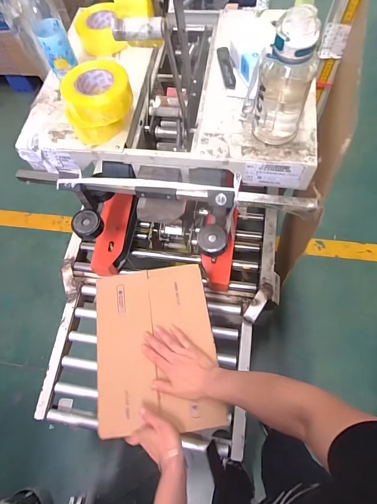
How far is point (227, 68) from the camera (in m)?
0.73
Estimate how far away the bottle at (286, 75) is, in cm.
56.9
